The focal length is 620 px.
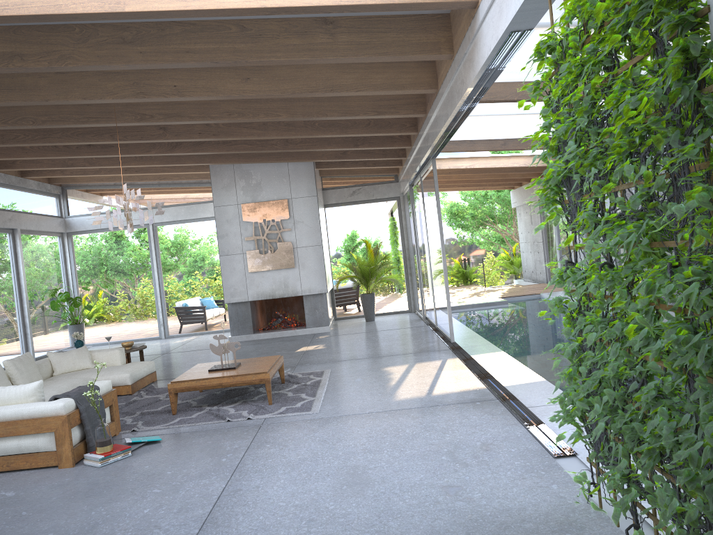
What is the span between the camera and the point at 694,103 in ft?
5.96

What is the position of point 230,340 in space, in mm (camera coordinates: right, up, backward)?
(-2475, -1446, -12159)

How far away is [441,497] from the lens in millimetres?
3527

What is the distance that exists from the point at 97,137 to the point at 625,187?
851 cm

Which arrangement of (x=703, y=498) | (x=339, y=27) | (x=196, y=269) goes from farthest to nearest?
(x=196, y=269) → (x=339, y=27) → (x=703, y=498)

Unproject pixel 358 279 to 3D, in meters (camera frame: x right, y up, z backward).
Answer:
(0.04, -0.27, -13.68)

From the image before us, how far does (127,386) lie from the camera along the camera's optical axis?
7641 millimetres

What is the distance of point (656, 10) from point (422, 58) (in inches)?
156

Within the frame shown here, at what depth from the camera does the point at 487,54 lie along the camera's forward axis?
4.43 meters

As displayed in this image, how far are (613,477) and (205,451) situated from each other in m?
3.36

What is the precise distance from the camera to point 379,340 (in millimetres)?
10219

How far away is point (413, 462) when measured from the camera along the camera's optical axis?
4.17 m

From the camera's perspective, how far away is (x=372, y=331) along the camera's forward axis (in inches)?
454

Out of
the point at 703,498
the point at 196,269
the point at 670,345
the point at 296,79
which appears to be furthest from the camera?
the point at 196,269

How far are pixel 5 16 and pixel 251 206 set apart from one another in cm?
767

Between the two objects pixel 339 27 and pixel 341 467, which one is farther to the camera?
pixel 339 27

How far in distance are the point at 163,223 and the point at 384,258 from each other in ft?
17.2

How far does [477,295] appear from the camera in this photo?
16729 mm

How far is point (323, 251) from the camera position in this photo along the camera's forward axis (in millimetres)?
12111

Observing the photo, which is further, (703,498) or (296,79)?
(296,79)

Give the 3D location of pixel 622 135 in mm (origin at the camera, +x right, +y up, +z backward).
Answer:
(1004, 498, -2333)

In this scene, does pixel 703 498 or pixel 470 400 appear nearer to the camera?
pixel 703 498

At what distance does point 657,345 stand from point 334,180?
41.0 ft
